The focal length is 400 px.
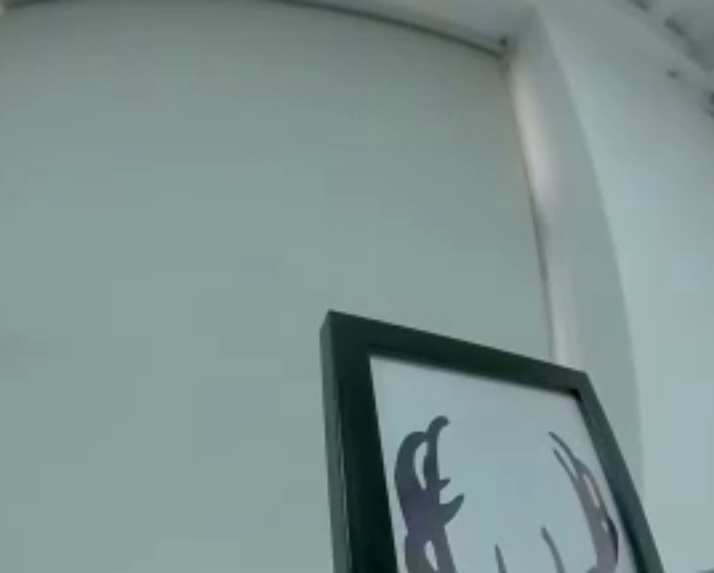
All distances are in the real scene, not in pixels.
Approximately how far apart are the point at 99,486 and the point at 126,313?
319mm

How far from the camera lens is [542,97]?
48.20 inches

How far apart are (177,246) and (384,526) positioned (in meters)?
0.801

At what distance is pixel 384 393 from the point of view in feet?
0.461

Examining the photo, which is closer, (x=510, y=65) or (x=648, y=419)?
(x=648, y=419)

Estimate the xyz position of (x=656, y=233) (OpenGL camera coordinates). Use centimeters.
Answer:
(73.5, 17.6, -89.7)

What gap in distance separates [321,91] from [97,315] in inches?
31.42

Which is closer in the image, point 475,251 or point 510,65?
point 475,251

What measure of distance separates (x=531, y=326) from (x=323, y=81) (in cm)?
85.8

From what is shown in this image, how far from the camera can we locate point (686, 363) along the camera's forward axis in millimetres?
734

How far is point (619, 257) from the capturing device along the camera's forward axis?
82.8 centimetres

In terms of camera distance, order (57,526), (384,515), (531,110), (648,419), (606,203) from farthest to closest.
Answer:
(531,110), (606,203), (648,419), (57,526), (384,515)

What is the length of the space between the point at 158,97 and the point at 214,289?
569 millimetres

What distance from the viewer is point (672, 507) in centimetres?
57.6

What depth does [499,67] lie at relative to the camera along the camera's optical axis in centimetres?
144.8

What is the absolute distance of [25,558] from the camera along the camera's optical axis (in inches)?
18.30

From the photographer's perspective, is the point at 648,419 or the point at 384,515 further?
the point at 648,419

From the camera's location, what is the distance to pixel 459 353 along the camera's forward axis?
16.4 centimetres

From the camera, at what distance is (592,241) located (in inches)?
36.02

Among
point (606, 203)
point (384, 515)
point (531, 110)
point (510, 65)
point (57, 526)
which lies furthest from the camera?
point (510, 65)

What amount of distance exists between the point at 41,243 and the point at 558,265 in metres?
1.187

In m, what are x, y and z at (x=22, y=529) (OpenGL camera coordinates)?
(-0.588, -0.364, -0.488)

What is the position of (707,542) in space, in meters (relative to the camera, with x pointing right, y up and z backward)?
(0.748, -0.475, -0.551)
